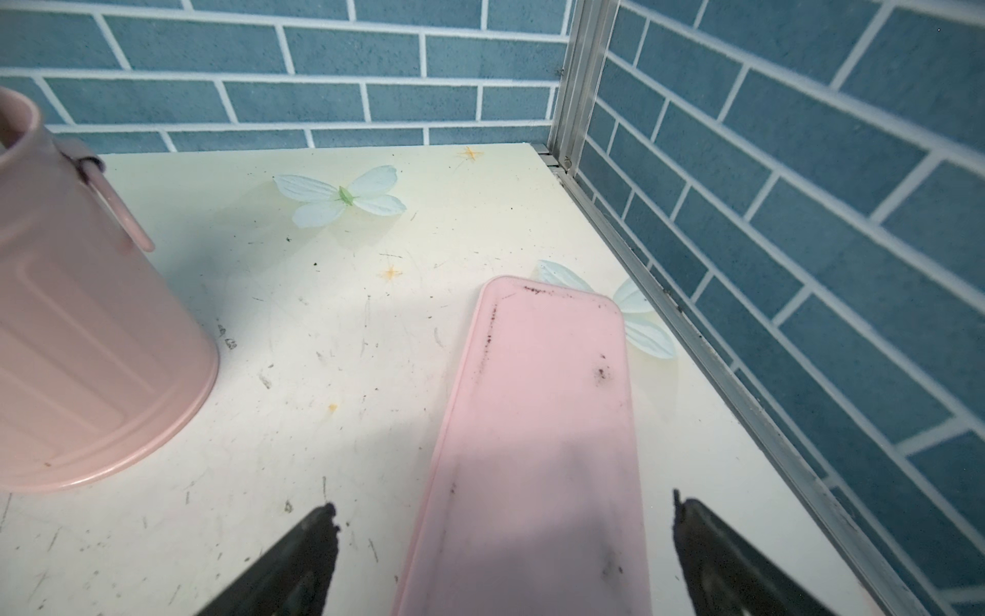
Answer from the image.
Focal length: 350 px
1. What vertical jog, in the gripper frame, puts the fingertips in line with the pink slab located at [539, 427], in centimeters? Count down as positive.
2.6
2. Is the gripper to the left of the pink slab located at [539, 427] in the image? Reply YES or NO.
YES
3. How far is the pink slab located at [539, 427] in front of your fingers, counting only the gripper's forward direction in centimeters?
6.0
